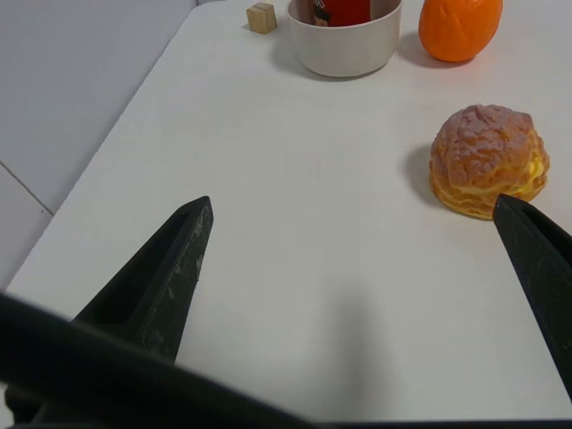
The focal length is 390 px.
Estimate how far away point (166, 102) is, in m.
0.391
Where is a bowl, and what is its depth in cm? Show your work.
Position in the image: (346, 50)
Edge pixels: (290, 38), (398, 38)
Span in the image = 398 - 290 = 108 px
Physical span ~ 10.4 cm
Depth = focal length * physical span / span in the image = 390 * 10.4 / 108 = 37.6 cm
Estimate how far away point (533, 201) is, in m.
0.259
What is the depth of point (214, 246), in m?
0.265
